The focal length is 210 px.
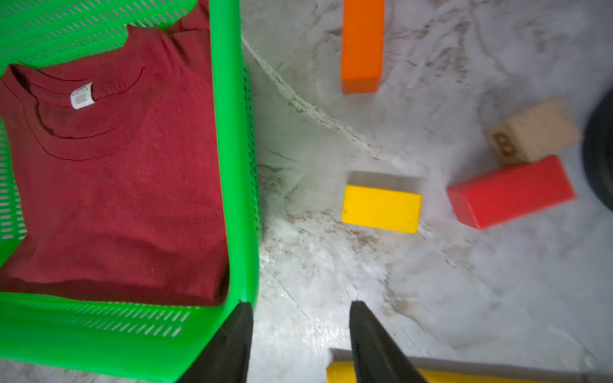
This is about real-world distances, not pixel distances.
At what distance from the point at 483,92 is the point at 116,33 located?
314mm

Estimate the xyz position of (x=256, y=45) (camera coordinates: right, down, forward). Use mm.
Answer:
(-44, -131, 208)

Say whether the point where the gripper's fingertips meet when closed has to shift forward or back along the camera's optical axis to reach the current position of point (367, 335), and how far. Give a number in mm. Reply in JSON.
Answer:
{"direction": "back", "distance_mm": 21}

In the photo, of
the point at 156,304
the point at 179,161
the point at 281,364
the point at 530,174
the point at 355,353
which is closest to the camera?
the point at 355,353

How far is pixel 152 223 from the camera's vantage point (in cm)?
18.9

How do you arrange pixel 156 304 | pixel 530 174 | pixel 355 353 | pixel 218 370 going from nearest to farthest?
pixel 218 370 < pixel 355 353 < pixel 530 174 < pixel 156 304

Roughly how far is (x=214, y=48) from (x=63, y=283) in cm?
23.4

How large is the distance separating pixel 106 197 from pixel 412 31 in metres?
0.304

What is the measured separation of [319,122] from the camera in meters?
0.197

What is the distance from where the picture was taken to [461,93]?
0.559 feet

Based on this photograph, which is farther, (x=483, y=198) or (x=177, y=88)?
(x=177, y=88)

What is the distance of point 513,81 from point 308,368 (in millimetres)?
287

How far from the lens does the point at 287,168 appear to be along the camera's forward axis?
0.676 ft

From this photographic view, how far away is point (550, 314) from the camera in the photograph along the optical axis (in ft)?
0.533

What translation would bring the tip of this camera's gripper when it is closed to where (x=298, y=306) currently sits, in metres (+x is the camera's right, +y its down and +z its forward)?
(-0.004, 0.054, 0.113)

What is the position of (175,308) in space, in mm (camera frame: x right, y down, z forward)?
(-93, 81, 157)

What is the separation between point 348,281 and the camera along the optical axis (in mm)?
197

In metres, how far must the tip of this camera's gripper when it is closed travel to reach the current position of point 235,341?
0.033

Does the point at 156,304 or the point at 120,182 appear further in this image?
the point at 120,182

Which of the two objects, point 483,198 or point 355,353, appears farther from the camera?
point 483,198

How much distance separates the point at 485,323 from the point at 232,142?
0.754 feet

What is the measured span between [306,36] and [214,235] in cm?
18.4

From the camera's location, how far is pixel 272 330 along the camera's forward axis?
216 mm

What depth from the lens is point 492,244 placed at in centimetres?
17.0

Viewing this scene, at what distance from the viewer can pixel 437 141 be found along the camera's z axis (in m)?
0.176

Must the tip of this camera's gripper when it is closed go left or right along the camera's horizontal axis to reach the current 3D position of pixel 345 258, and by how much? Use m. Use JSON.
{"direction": "right", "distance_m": 0.039}
